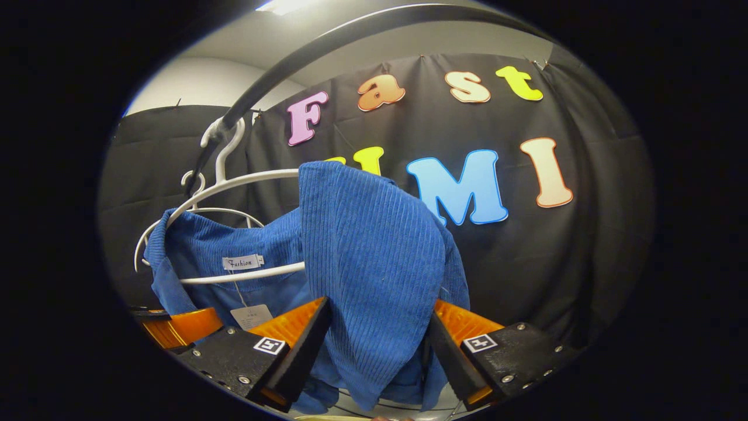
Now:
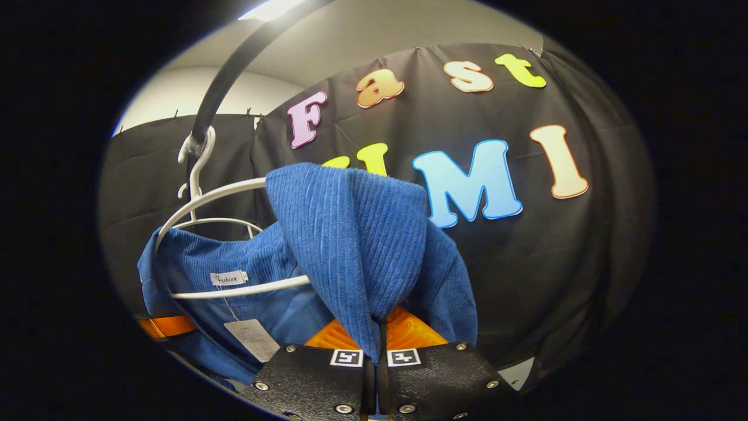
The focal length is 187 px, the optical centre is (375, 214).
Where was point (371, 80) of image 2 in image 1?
[374, 85]
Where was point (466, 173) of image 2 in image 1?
[457, 180]
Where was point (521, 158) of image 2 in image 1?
[510, 168]
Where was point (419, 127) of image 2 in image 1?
[415, 133]
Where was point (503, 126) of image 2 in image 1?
[495, 137]
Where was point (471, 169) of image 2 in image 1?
[461, 176]
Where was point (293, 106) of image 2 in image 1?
[293, 104]
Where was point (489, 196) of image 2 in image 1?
[477, 202]
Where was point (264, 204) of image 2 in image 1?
[256, 198]
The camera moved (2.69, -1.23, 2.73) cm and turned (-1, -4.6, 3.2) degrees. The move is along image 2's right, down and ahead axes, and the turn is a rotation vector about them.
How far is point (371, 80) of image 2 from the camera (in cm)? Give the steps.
In image 1: (374, 85)
Lens distortion: too large to triangulate
Estimated depth ≈ 63.9 cm
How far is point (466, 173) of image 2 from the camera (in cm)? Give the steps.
In image 1: (457, 180)
Lens distortion: too large to triangulate
Estimated depth ≈ 55.6 cm
